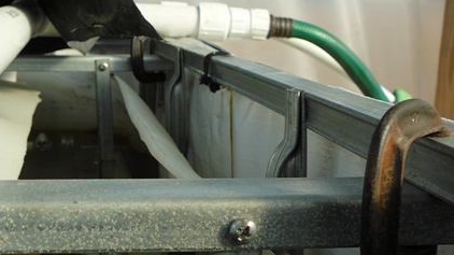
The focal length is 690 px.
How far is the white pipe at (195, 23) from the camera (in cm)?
106.6
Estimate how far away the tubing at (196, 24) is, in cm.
106.6
